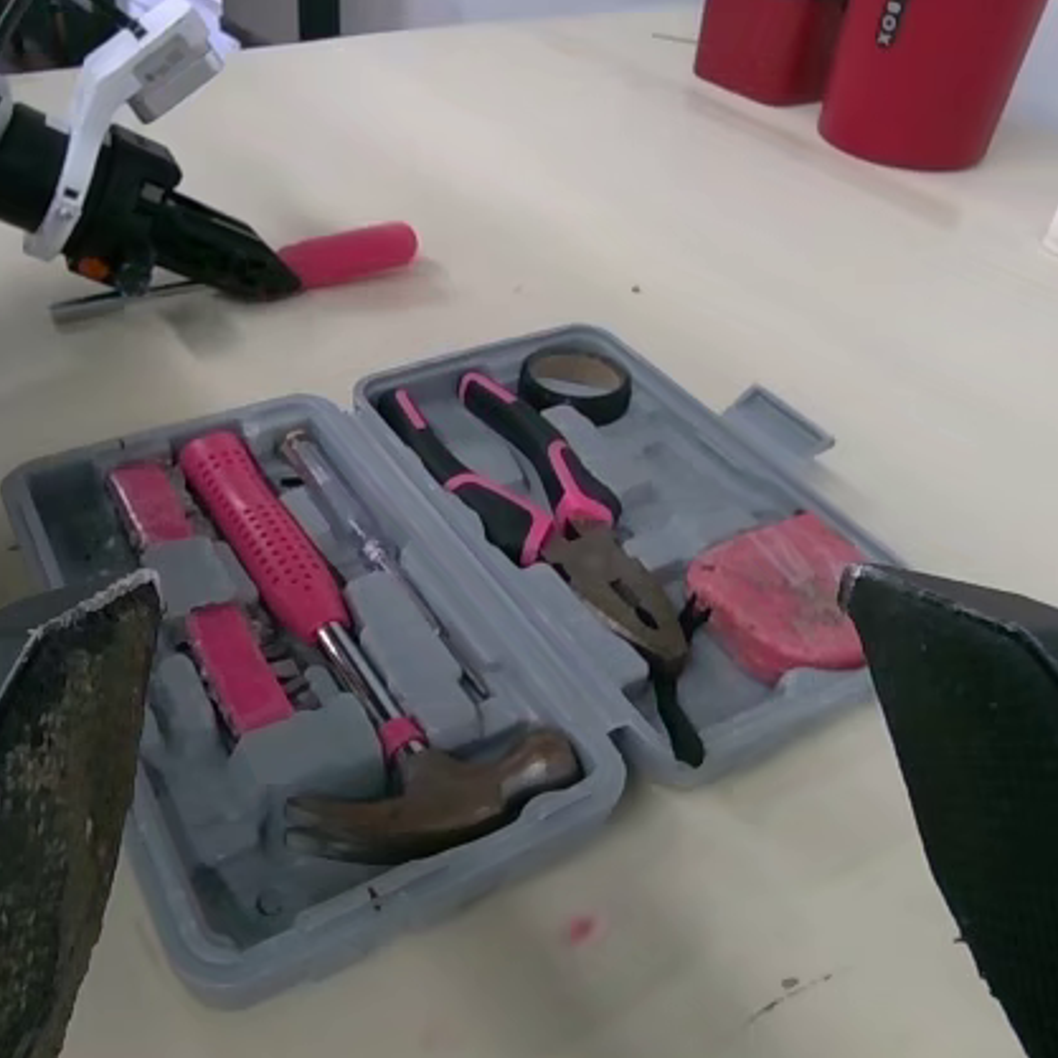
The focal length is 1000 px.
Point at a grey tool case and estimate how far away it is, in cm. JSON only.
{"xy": [252, 914], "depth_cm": 22.8}
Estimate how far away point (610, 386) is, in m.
0.384
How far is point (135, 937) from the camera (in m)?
0.235
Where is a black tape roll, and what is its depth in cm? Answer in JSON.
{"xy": [574, 376], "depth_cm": 38.9}
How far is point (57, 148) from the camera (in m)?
0.392
